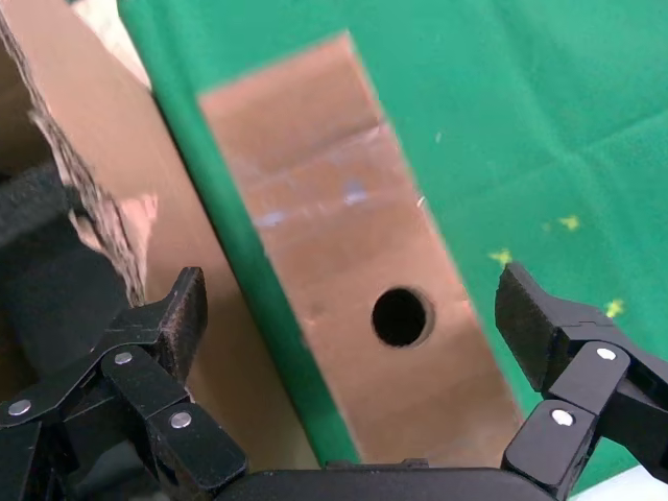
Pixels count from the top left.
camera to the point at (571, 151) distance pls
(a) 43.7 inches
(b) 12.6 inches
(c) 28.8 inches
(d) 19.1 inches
b
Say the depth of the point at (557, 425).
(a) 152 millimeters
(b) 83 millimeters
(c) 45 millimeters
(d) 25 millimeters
b
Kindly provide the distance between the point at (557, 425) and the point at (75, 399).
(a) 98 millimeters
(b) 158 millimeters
a
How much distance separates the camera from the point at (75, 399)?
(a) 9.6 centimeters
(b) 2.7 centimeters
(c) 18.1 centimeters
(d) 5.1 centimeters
a
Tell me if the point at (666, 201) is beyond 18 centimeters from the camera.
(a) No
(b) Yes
b
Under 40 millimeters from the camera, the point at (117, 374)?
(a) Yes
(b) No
b
